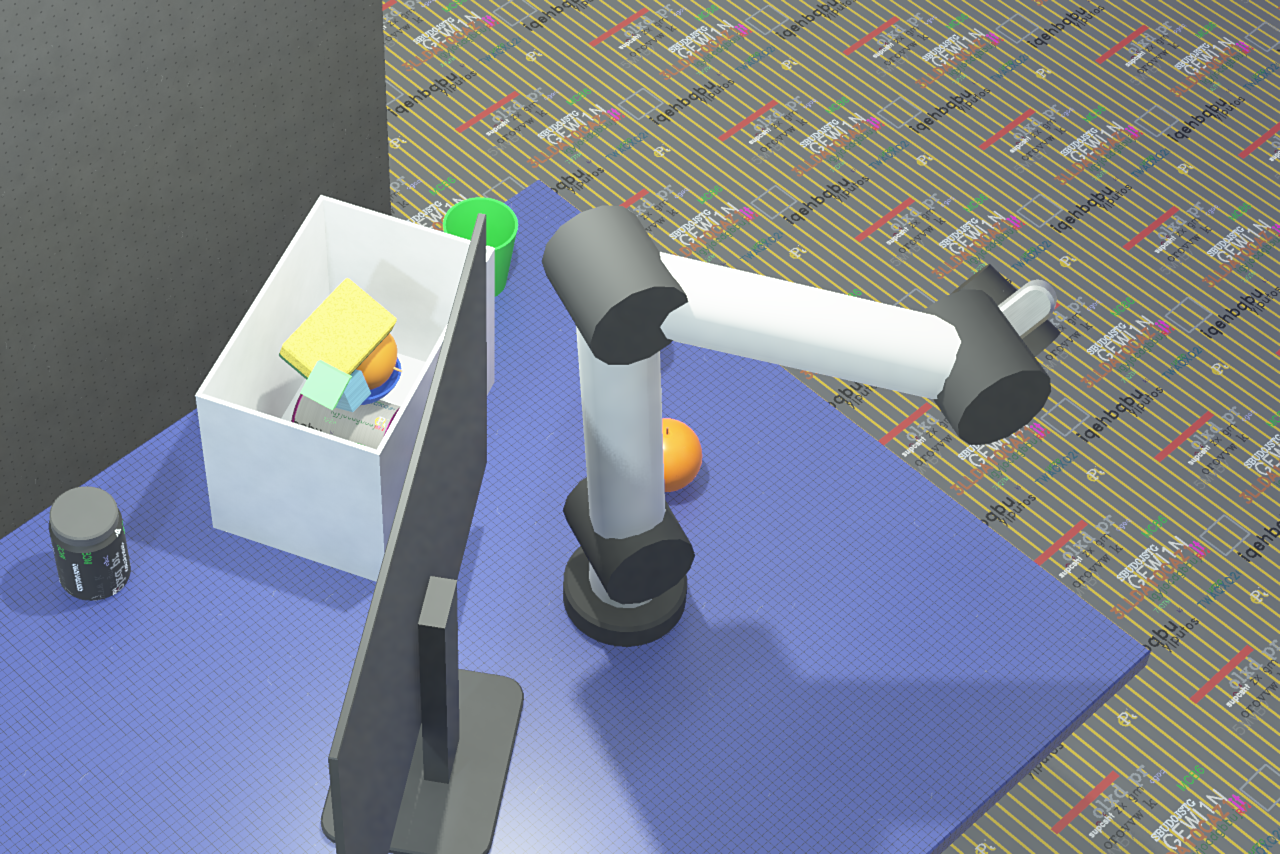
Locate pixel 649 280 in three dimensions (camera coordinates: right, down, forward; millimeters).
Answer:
(8, -129, 2386)

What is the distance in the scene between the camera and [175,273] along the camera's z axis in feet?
10.861

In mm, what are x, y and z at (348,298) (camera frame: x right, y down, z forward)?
(-305, -134, 2834)

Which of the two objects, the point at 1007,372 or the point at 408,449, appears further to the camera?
the point at 408,449

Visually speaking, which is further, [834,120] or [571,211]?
[834,120]

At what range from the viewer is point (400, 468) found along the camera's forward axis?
9.060ft

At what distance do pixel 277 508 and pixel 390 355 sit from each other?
204 mm

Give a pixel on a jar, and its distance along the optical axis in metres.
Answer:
(89, 543), 2.737 metres

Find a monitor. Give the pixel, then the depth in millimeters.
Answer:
(414, 636), 2474 millimeters

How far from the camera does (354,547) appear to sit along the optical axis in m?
2.812

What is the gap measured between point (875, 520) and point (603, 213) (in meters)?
0.639

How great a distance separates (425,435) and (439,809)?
1.575ft

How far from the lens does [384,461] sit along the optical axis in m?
2.698

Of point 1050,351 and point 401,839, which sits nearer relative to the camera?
point 401,839

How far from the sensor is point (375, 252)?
9.586ft

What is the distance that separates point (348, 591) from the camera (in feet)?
9.304

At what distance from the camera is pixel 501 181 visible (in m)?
4.496

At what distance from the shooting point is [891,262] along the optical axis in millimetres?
4419

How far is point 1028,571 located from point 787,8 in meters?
2.109
